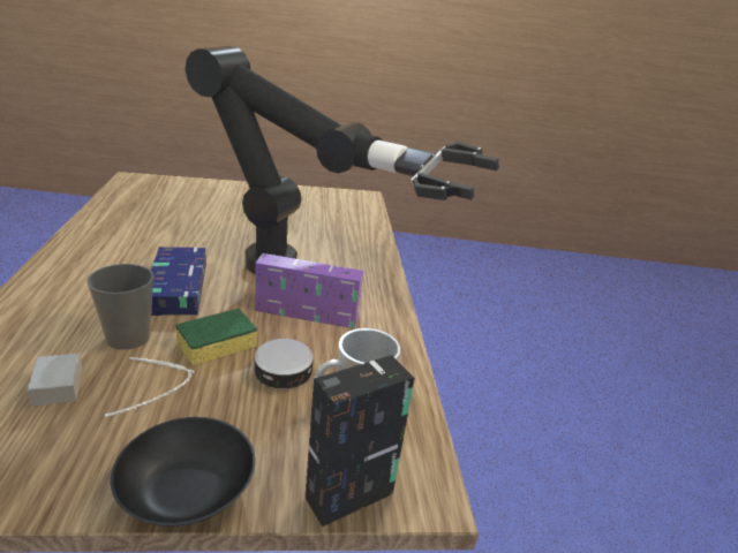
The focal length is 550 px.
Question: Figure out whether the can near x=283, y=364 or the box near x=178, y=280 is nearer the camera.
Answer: The can.

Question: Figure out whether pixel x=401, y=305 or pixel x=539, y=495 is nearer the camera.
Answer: Pixel x=401, y=305.

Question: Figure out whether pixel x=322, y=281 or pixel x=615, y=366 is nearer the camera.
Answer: Pixel x=322, y=281.

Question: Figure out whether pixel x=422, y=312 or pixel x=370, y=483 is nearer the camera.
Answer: Pixel x=370, y=483.

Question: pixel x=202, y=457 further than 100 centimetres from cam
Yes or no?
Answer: No.

